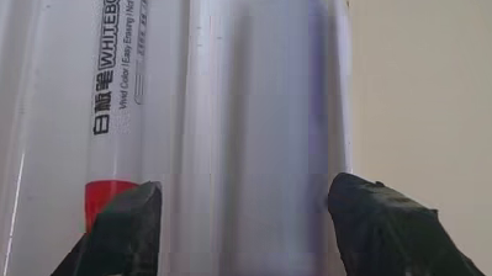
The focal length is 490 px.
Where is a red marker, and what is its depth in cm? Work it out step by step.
Pixel: (117, 80)
Edges: (98, 46), (144, 49)
Size in the image = √((144 - 98)² + (49 - 46)²) = 46 px
Actual size ≈ 1.1 cm
Distance from the camera = focal length · actual size / size in the image = 490 · 1.1 / 46 = 11.7 cm
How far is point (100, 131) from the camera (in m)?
0.116
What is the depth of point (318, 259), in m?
0.104
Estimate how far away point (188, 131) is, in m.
0.127
